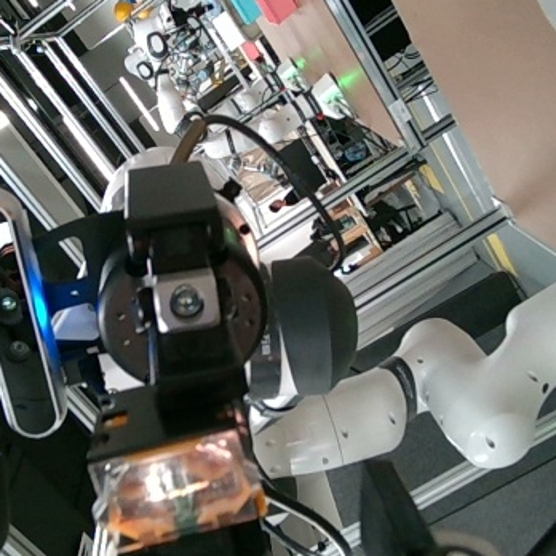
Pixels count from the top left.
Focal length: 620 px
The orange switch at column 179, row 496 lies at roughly 8.7 inches from the camera.
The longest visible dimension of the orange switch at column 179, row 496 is 2.2 inches.
